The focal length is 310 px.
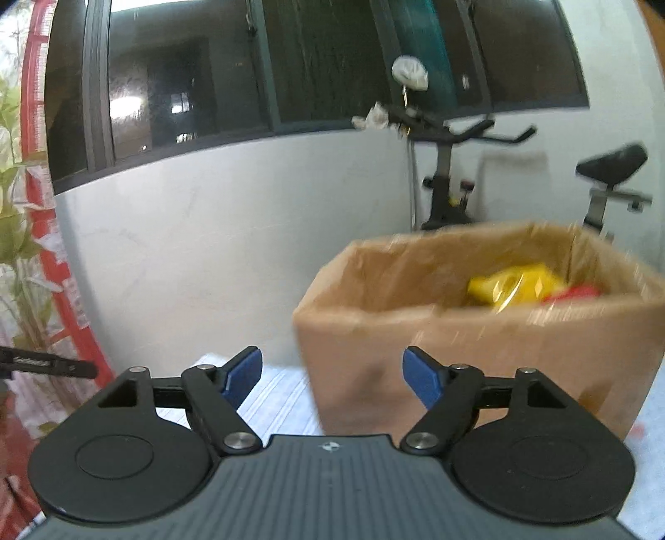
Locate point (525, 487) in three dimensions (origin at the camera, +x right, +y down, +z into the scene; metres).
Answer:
(0.034, 0.037, 0.037)

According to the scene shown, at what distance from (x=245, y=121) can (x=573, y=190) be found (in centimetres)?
136.6

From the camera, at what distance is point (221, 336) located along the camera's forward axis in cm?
110.3

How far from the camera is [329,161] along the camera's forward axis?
126.6 centimetres

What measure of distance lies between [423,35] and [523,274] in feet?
5.846

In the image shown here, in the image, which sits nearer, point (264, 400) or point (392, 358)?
point (392, 358)

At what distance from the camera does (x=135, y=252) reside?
0.907 metres

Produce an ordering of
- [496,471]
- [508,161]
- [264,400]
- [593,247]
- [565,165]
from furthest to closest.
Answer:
[508,161] → [565,165] → [264,400] → [593,247] → [496,471]

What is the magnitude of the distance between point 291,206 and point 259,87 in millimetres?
625

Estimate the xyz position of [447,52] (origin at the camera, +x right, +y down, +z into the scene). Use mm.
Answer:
(627, -1183, 1277)

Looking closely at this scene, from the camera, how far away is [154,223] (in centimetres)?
93.1

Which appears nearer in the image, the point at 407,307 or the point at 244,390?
the point at 244,390

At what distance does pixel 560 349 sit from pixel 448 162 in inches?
42.72

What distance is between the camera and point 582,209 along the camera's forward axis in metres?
0.843

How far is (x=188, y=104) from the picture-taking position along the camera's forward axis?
1091mm

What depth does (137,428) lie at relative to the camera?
0.053 m

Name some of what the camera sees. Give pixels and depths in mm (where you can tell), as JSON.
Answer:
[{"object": "red packet", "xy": [573, 295]}, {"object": "yellow bag", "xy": [515, 286], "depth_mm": 267}]

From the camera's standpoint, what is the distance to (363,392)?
20.1cm
